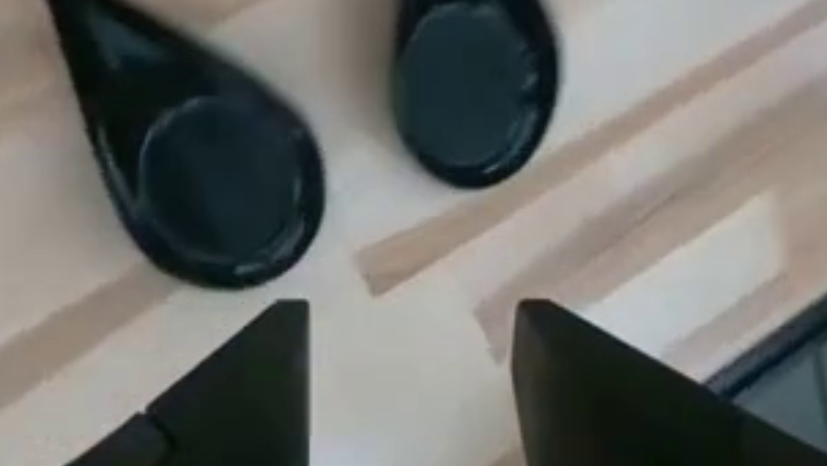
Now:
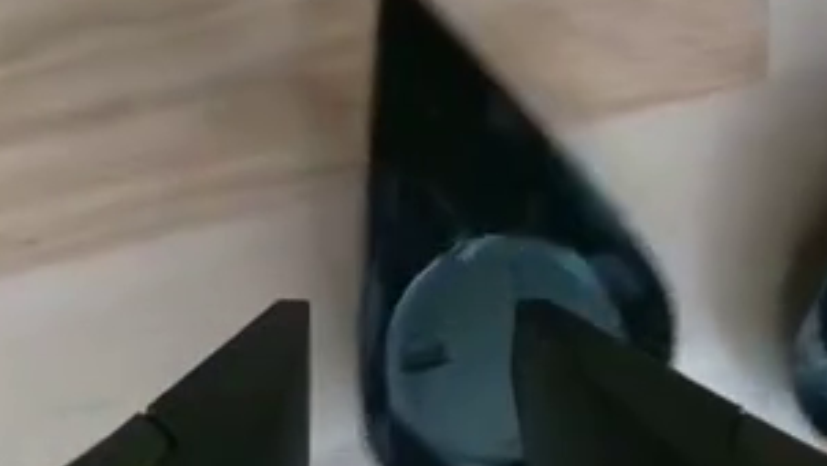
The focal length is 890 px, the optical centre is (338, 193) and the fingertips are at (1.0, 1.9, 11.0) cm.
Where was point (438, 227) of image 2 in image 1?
[142, 109]
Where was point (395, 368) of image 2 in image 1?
[140, 201]
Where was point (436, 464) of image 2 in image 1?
[183, 257]
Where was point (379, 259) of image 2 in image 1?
[103, 142]
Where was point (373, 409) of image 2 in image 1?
[135, 231]
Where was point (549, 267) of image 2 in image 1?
[225, 115]
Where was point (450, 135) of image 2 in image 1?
[122, 56]
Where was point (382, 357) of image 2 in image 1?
[134, 200]
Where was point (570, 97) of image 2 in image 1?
[207, 7]
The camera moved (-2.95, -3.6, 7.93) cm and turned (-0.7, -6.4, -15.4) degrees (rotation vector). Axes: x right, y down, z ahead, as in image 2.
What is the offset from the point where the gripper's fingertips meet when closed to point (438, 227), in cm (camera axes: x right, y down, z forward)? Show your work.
Same point in image 1: (142, 109)
Lens distortion: small
Corrected for the turn = (142, 109) rotated by (0.7, 6.4, 15.4) degrees = (273, 64)
Parallax in x = 273 − 438 = -165 px
Pixels from centre = 273 − 338 = -65 px
Depth = (focal length × move right − pixels from centre × move ahead) / parallax = (890 × (-2.95) − (-65) × 7.93) / (-165) = (-2625.5 − (-515.45)) / (-165) = -2110.05 / (-165) = 12.8 cm
Right of the camera = (x − centre x) × depth / focal length = (438 − 338) × 12.8 / 890 = 1.4 cm
Down from the camera = (y − centre y) × depth / focal length = (227 − 193) × 12.8 / 890 = 0.5 cm
From the fingertips = (right, down, depth) − fingertips = (1.4, 0.5, 12.8) − (1.0, 1.9, 11.0) = (0.4, -1.4, 1.8) cm
Between the fingers? no
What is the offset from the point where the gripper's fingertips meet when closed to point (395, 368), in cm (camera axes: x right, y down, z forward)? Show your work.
Same point in image 1: (140, 201)
Lens distortion: small
Corrected for the turn = (140, 201) rotated by (0.7, 6.4, 15.4) degrees = (247, 151)
Parallax in y = 151 − 368 = -217 px
Pixels from centre = 151 − 193 = -42 px
Depth = (focal length × move down − pixels from centre × move ahead) / parallax = (890 × (-3.6) − (-42) × 7.93) / (-217) = (-3204 − (-333.06)) / (-217) = -2870.94 / (-217) = 13.2 cm
Right of the camera = (x − centre x) × depth / focal length = (395 − 338) × 13.2 / 890 = 0.8 cm
Down from the camera = (y − centre y) × depth / focal length = (368 − 193) × 13.2 / 890 = 2.6 cm
From the fingertips = (right, down, depth) − fingertips = (0.8, 2.6, 13.2) − (1.0, 1.9, 11.0) = (-0.2, 0.7, 2.2) cm
Between the fingers? no
